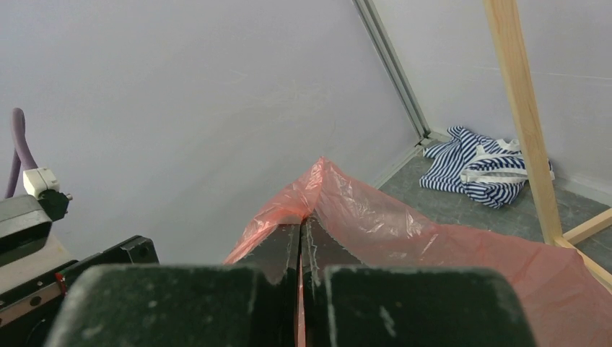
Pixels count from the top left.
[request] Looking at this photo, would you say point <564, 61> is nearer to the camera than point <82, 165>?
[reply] Yes
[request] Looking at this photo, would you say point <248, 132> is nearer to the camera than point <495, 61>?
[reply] No
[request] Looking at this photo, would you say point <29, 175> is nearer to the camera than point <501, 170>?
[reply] Yes
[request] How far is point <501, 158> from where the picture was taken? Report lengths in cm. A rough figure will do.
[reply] 63 centimeters
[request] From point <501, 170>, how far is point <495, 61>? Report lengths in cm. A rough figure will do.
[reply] 21 centimeters
